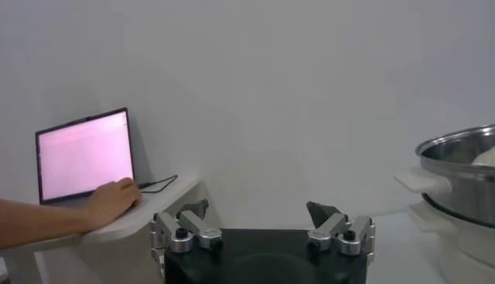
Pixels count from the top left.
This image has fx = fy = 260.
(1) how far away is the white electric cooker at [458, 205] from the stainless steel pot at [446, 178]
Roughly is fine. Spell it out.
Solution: Four centimetres.
